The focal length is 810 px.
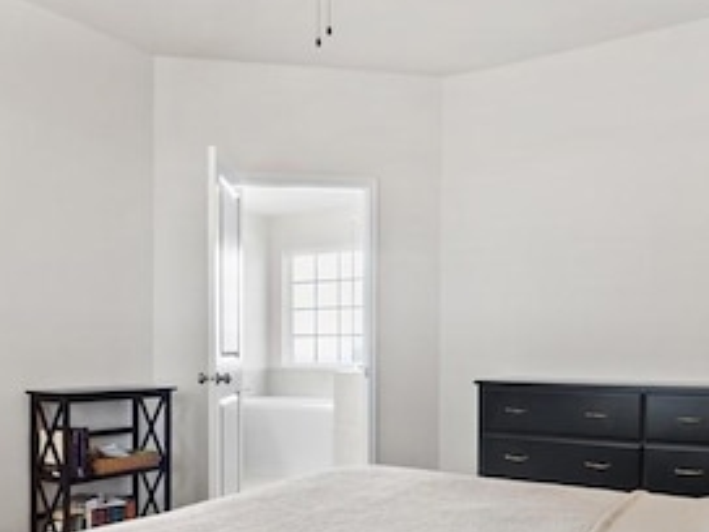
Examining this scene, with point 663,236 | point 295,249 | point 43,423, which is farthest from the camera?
point 295,249

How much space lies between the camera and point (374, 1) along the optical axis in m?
3.89

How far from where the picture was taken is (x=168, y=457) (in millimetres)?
3890

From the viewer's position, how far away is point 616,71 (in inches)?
176

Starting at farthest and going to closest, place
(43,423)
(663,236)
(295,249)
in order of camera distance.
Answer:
(295,249), (663,236), (43,423)

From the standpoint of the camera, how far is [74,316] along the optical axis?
3.85 m

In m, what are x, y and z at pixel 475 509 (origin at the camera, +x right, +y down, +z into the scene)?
(0.28, 0.58, 1.93)

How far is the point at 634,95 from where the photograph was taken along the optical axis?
440 centimetres

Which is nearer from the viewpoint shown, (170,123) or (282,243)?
(170,123)

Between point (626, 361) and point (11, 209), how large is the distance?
3.08m

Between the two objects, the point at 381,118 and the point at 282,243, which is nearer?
the point at 381,118

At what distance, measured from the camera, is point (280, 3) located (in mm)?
3865

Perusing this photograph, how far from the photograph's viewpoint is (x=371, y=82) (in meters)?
4.81

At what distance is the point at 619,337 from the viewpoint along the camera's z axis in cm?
430

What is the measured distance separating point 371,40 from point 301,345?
3.94 meters

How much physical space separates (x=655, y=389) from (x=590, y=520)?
6.66 ft

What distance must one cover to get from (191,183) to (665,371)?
260 cm

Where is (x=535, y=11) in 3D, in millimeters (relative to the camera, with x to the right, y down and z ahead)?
(811, -1150, 4083)

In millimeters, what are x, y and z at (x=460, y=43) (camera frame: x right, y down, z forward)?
(511, -1110, 4429)

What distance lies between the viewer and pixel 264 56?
4481mm

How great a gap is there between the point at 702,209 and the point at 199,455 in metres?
2.78

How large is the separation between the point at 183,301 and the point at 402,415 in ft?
4.58
